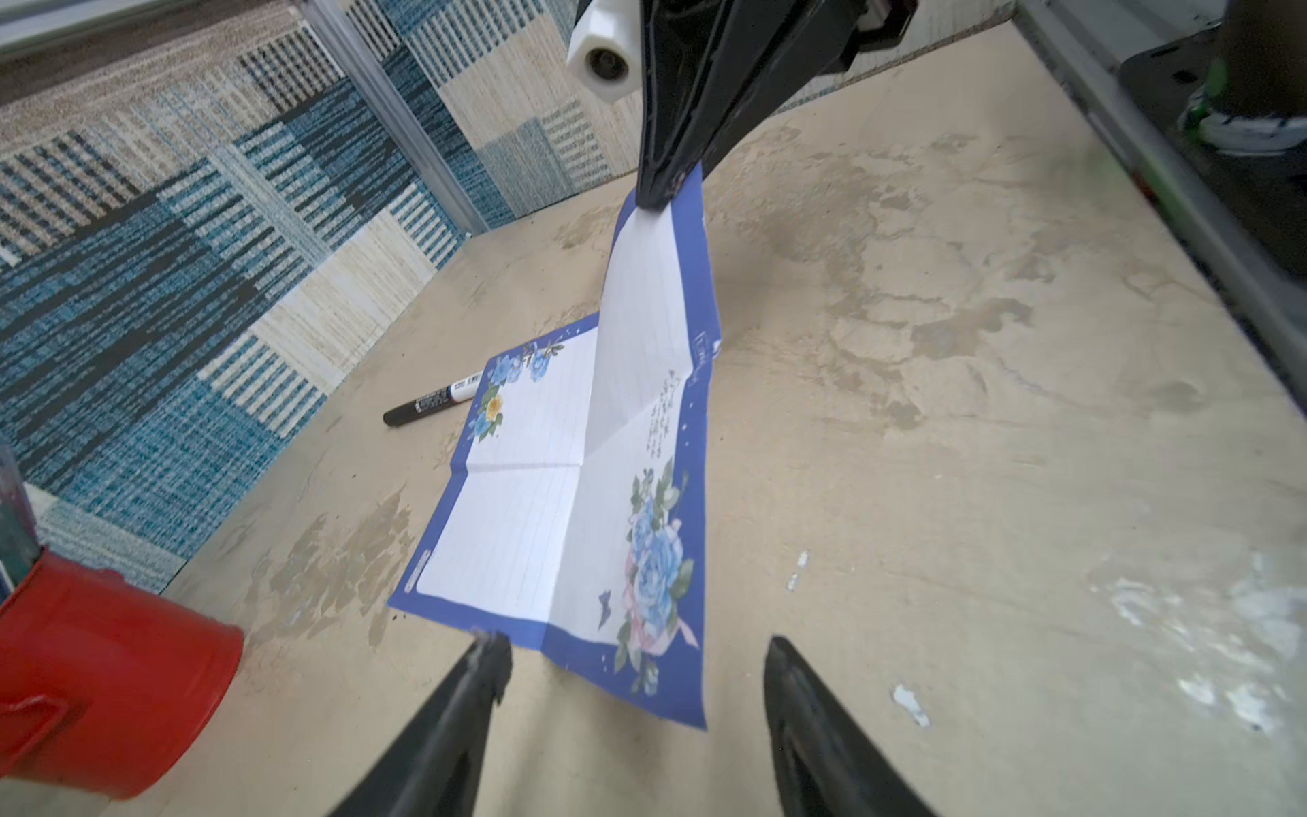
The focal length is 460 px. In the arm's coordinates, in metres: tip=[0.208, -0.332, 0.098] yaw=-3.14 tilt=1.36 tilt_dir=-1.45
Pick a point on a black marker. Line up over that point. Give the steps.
Black marker: pixel (460, 393)
Going straight down, the gripper lands at: (756, 760)
Gap right in the image ≈ -0.192 m
Gap up in the image ≈ 0.248 m
Image right, in the arm's axes = (cos(yaw), sin(yaw)) = (cos(-3.14), sin(-3.14)) = (-1.000, -0.002)
Image up, in the arm's axes = (-sin(yaw), cos(yaw)) = (0.002, -1.000)
Move = gap right × image right + gap up × image up = -0.192 × (-1.000, -0.002) + 0.248 × (0.002, -1.000) = (0.192, -0.248) m
Goal = tip + move = (0.208, -0.332) + (0.192, -0.248) = (0.400, -0.580) m
Distance to move = √(0.192² + (-0.248)²) = 0.314 m
Lined up before the move (within 0.02 m)? 0.314 ≥ 0.02, so no
